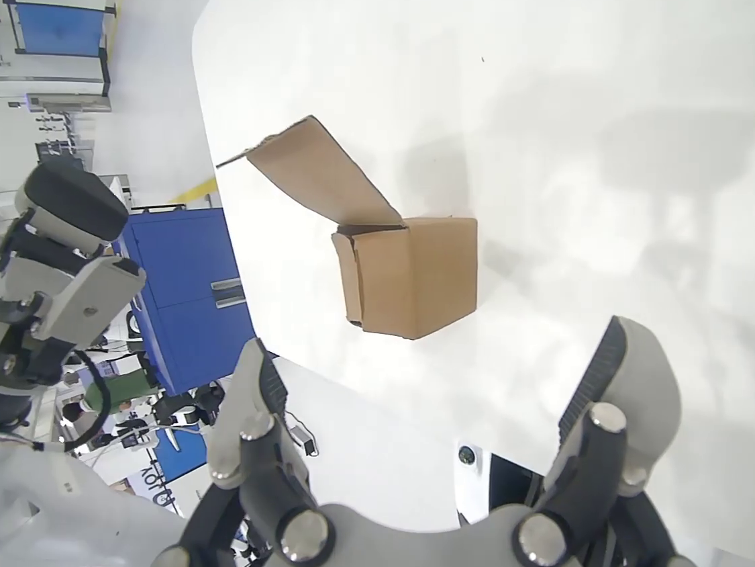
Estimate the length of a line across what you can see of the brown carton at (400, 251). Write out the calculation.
Physical size ~ 15.4 cm
Opposite edges: (317, 119), (446, 324)
Size in the image = sqrt((446 - 317)**2 + (324 - 119)**2) = 242 px
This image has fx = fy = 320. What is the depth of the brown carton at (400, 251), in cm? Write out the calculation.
Depth = focal length * physical size / size in the image = 320 * 15.4 / 242 = 20.4 cm
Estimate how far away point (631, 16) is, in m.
0.162
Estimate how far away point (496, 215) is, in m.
0.245
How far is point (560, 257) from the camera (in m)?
0.223
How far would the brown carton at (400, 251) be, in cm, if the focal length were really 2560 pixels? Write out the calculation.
Depth = focal length * physical size / size in the image = 2560 * 15.4 / 242 = 162.9 cm
